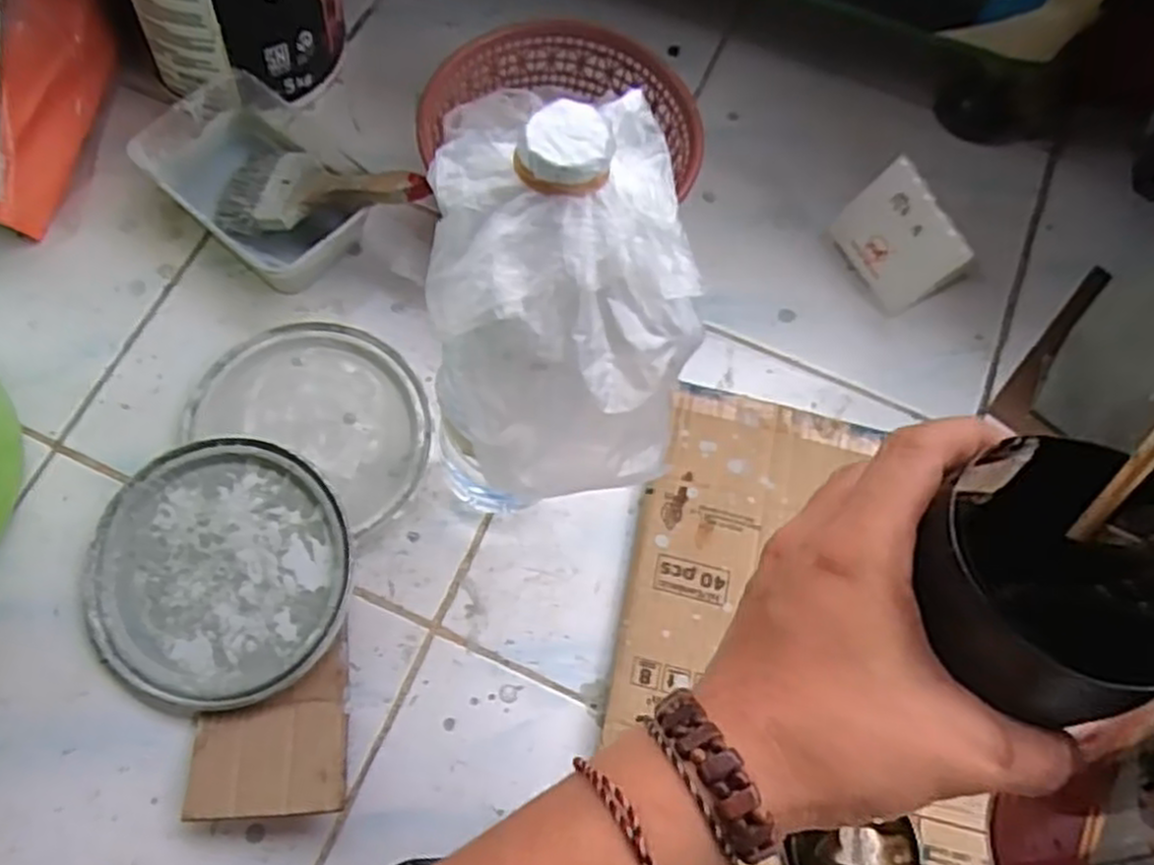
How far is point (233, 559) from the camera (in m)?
0.507
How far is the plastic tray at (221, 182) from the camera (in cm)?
62.7
